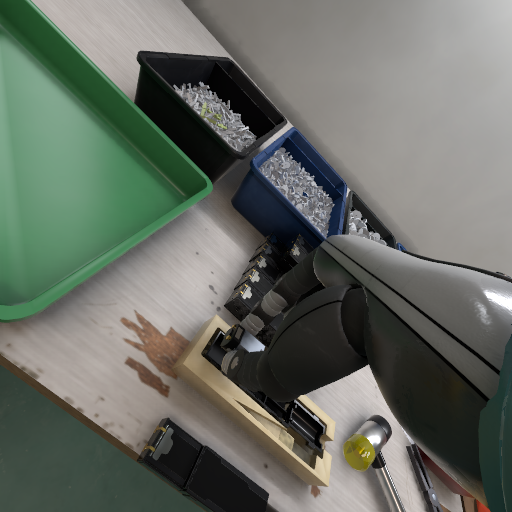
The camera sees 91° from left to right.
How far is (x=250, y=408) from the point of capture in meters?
0.18

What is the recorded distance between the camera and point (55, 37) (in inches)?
9.00

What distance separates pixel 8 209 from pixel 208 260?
0.481 feet

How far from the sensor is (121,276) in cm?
18.8

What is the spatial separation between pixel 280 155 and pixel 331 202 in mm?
113

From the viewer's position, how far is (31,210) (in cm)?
16.9

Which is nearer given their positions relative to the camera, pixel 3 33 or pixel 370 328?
pixel 370 328

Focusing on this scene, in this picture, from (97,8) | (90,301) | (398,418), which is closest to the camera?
(398,418)

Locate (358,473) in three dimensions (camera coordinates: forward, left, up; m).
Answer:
(0.234, -0.095, -0.203)

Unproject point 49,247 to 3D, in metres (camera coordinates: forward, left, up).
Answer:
(0.165, 0.136, 0.006)

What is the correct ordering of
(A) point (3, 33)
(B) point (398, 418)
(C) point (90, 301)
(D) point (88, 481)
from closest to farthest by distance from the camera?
1. (B) point (398, 418)
2. (C) point (90, 301)
3. (A) point (3, 33)
4. (D) point (88, 481)

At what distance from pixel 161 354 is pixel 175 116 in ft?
0.75

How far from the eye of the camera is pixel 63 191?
7.46 inches

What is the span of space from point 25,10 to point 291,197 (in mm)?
307

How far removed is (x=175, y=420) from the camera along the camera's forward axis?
0.535 feet

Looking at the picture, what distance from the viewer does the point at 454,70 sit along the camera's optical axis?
1.792ft

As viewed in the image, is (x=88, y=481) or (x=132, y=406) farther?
(x=88, y=481)

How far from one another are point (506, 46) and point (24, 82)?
0.81m

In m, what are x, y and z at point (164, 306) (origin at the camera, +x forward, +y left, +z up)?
(0.197, 0.072, -0.040)

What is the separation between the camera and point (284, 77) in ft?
2.17

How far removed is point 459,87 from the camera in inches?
21.95

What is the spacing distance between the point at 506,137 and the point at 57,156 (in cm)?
84.3

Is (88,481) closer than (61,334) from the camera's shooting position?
No
